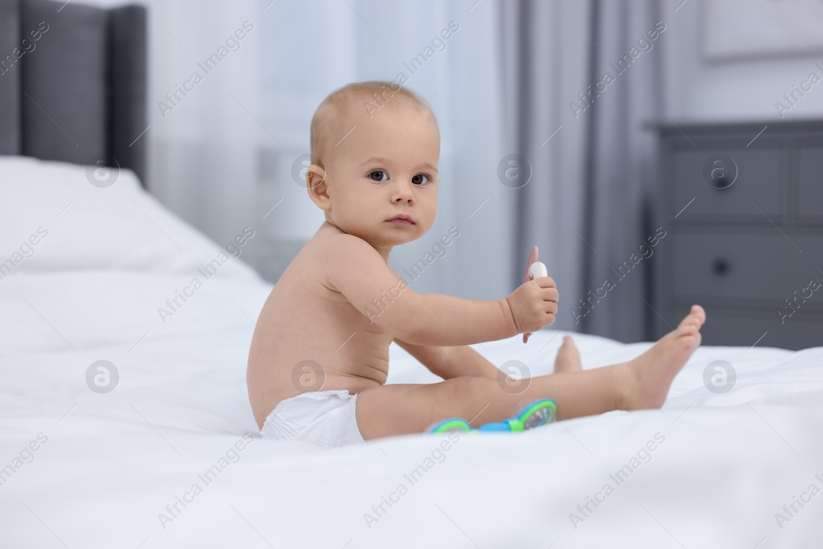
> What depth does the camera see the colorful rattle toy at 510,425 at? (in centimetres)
98.8
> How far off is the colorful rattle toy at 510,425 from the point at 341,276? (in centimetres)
25.6
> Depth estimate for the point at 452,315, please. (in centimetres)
103.9
